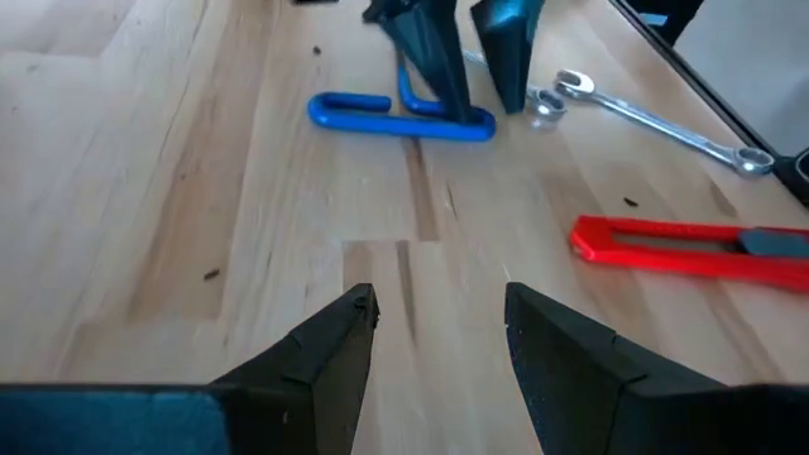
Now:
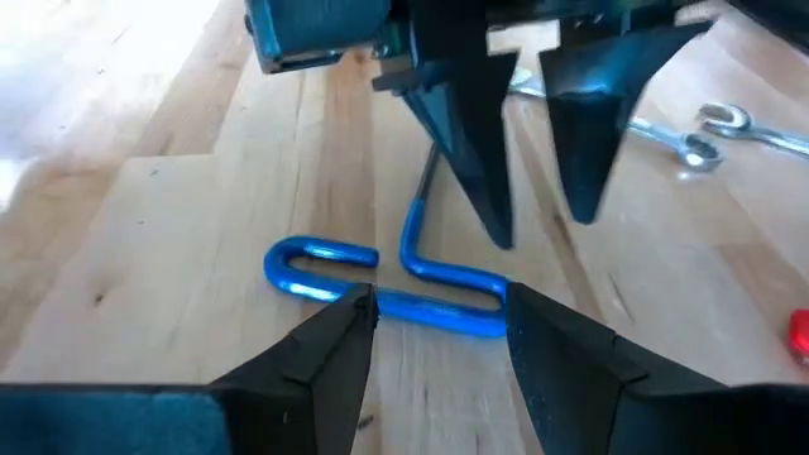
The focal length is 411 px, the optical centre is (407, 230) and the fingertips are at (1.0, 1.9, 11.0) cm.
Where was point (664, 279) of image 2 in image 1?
[491, 192]
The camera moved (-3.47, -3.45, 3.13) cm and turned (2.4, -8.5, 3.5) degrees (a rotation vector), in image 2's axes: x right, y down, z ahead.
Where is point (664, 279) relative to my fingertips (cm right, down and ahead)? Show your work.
In image 1: (491, 192)
Lens distortion: small
Without the rotation = (491, 192) rotated by (-2.4, 8.5, -3.5) degrees = (554, 201)
Parallax in x = 554 − 664 = -110 px
Pixels from centre = 554 − 407 = 147 px
Depth = (focal length × move right − pixels from centre × move ahead) / parallax = (411 × (-3.47) − 147 × 3.13) / (-110) = (-1426.17 − 460.11) / (-110) = -1886.28 / (-110) = 17.1 cm
Right of the camera ≈ 10.8 cm
Down from the camera ≈ 2.1 cm
Offset = (right, down, depth) − fingertips = (10.8, 2.1, 17.1) − (1.0, 1.9, 11.0) = (9.8, 0.2, 6.1) cm
Between the fingers? no
